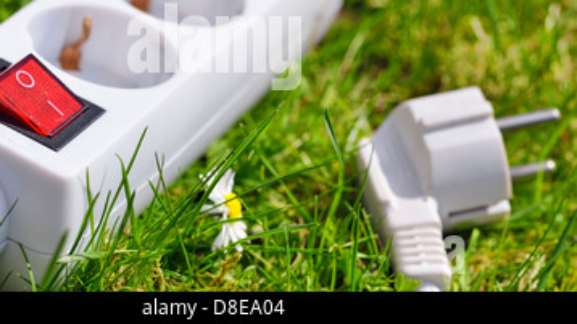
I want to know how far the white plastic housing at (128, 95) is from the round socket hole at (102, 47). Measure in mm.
33 millimetres.
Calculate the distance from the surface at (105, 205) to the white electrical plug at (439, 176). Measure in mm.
92 millimetres.
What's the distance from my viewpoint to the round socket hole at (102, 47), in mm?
425 millimetres.
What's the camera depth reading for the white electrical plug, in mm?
417 millimetres.
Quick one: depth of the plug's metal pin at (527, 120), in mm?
437 millimetres.
